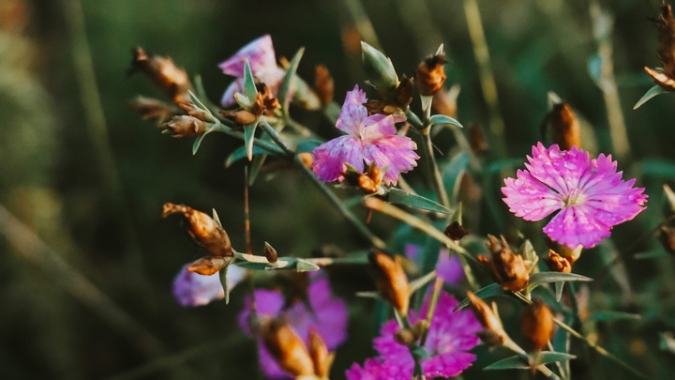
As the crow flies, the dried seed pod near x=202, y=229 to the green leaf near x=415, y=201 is 4 cm.
